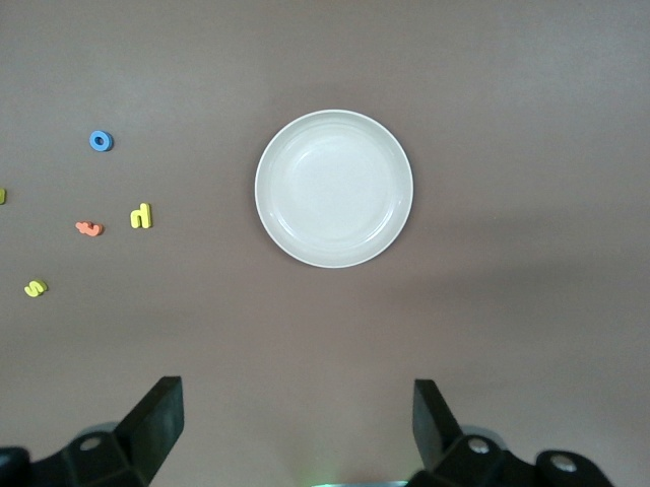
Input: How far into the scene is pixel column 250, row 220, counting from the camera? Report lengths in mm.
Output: 528 mm
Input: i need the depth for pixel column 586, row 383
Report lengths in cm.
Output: 58.1 cm
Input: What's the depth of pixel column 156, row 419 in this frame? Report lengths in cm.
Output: 12.5 cm
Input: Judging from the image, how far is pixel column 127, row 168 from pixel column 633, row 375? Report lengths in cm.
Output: 77.6 cm
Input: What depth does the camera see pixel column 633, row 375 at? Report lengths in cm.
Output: 57.7 cm
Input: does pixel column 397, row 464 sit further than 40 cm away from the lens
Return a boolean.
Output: True
